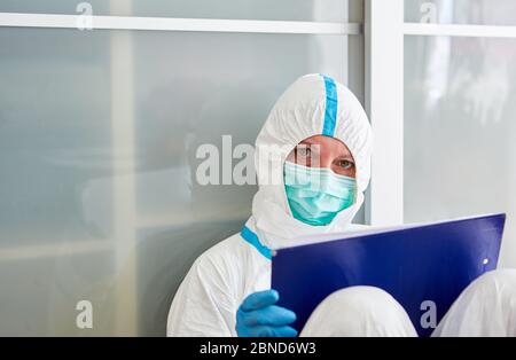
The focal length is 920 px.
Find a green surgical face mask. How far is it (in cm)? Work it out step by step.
Position in the image: (317, 193)
Edges: (284, 184), (353, 203)
Apparent size = √((353 - 284)² + (203 - 184)²) = 72 px
Real size ≈ 11.3 cm
Depth = focal length · real size / apparent size = 920 · 11.3 / 72 = 144.4 cm
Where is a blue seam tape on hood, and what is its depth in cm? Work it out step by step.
Position in the image: (330, 107)
Edges: (329, 135), (330, 78)
Apparent size = √((330 - 329)² + (135 - 78)²) = 57 px
Real size ≈ 9.1 cm
Depth = focal length · real size / apparent size = 920 · 9.1 / 57 = 146.9 cm
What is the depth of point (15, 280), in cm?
152.7
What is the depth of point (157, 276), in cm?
158.5
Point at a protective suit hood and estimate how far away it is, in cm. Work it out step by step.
Position in the image: (286, 134)
Edges: (270, 247), (334, 81)
Apparent size = √((334 - 270)² + (247 - 81)²) = 178 px
Real size ≈ 28.3 cm
Depth = focal length · real size / apparent size = 920 · 28.3 / 178 = 146.3 cm
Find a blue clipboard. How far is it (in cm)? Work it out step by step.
Position in the image: (391, 265)
Edges: (272, 283), (499, 249)
Apparent size = √((499 - 272)² + (283 - 249)²) = 230 px
Real size ≈ 31.7 cm
Depth = focal length · real size / apparent size = 920 · 31.7 / 230 = 126.8 cm
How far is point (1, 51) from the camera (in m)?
1.505
